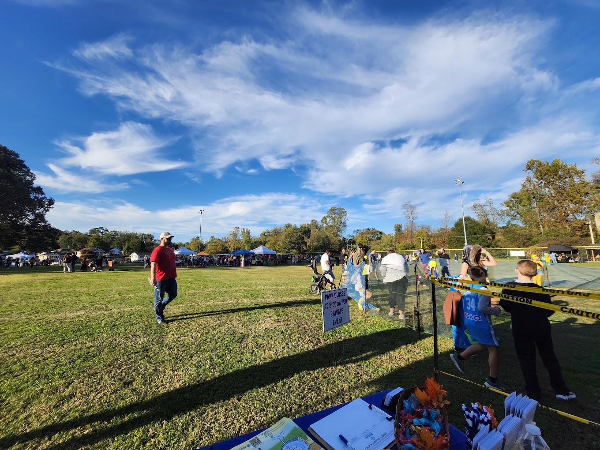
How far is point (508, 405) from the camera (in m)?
1.440
